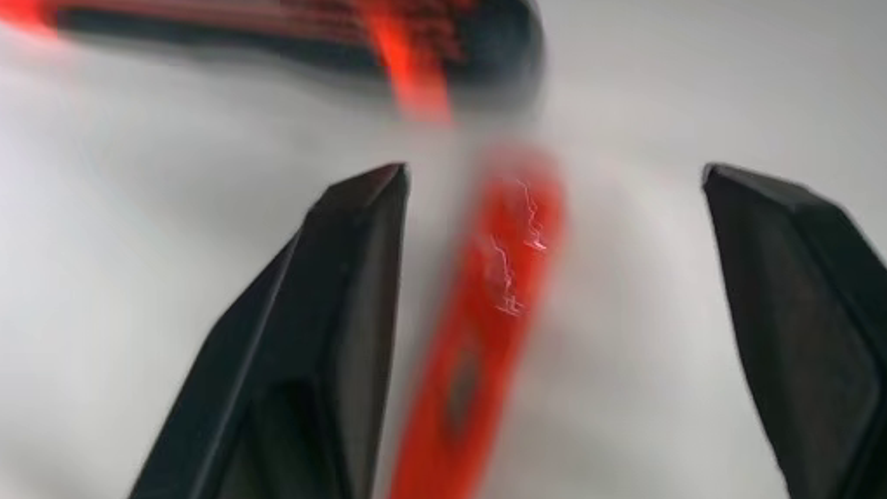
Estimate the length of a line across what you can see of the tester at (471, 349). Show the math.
Physical size ≈ 1.7 cm
Edges: (433, 337), (515, 364)
Size in pixels = √((515 - 433)² + (364 - 337)²) = 86 px
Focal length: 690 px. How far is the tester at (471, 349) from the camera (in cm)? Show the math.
Depth = focal length × physical size / size in pixels = 690 × 1.7 / 86 = 13.6 cm
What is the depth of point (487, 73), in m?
0.14
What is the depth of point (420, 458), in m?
0.12
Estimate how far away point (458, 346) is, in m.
0.13
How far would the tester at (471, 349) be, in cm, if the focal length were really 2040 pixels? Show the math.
Depth = focal length × physical size / size in pixels = 2040 × 1.7 / 86 = 40.3 cm
